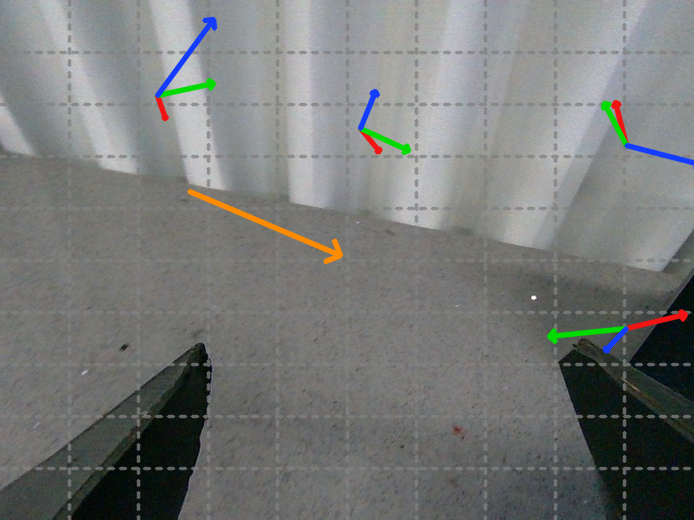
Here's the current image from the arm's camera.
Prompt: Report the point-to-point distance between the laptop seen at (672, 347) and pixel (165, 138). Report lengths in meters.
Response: 0.626

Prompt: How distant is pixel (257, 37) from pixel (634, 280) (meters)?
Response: 0.538

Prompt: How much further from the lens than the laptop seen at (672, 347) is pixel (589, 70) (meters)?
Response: 0.103

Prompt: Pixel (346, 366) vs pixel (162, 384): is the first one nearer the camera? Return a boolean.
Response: False

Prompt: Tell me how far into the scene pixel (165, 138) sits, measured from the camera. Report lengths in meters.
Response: 0.611

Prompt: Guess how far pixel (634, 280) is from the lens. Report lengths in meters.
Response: 0.528

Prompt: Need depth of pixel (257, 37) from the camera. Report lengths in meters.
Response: 0.496

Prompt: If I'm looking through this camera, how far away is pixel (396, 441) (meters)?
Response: 0.340

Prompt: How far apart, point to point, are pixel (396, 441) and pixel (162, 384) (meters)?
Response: 0.294

